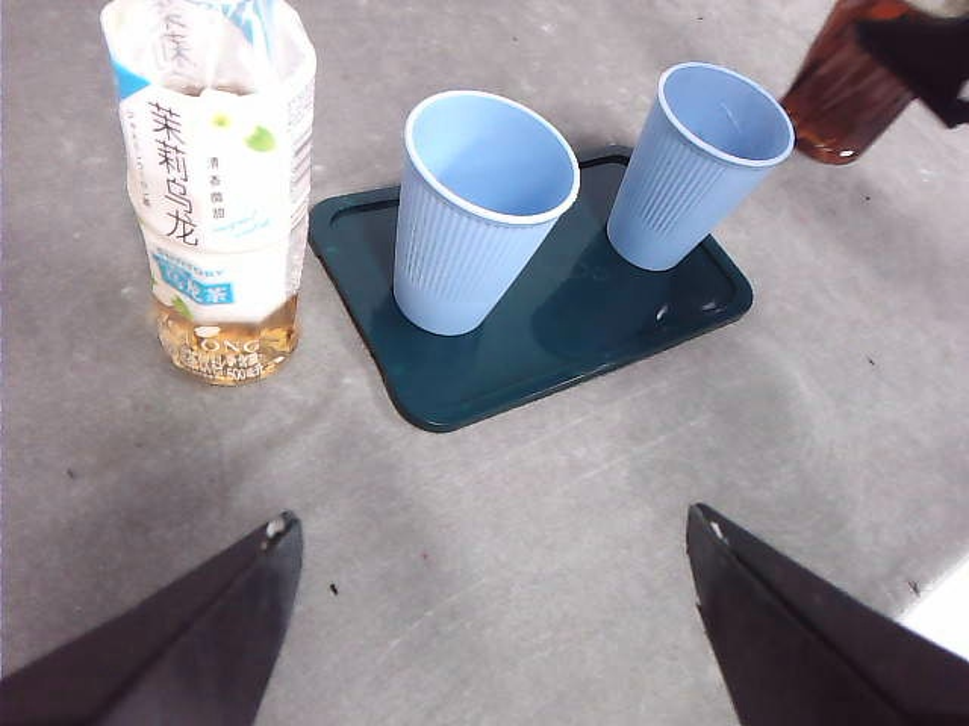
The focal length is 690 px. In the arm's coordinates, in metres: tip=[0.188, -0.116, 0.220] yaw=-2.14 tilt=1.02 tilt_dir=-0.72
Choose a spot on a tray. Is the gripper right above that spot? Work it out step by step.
Tray: at (500, 380)
Going straight down, the gripper lands: below the image
Gap right in the image ~ 0.047 m
Gap up in the image ~ 0.170 m
Image right, in the arm's axes = (cos(yaw), sin(yaw)) = (cos(-2.14), sin(-2.14)) = (-0.539, -0.842)
Image up, in the arm's axes = (-sin(yaw), cos(yaw)) = (0.842, -0.539)
Move = gap right * image right + gap up * image up = 0.047 * (-0.539, -0.842) + 0.170 * (0.842, -0.539) = (0.118, -0.131) m
Target = tip + move = (0.188, -0.116) + (0.118, -0.131) = (0.306, -0.247) m
Distance to move = sqrt(0.118**2 + (-0.131)**2) = 0.176 m
Lined up (within 0.02 m)? 0.176 >= 0.02, so no
